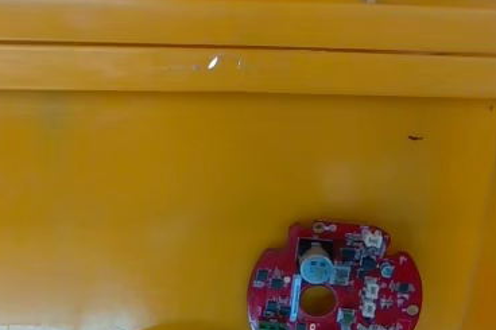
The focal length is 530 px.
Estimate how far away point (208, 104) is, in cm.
25.1
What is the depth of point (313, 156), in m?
0.264
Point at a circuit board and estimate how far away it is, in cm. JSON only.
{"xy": [347, 290], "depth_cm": 27.8}
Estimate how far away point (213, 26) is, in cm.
17.7
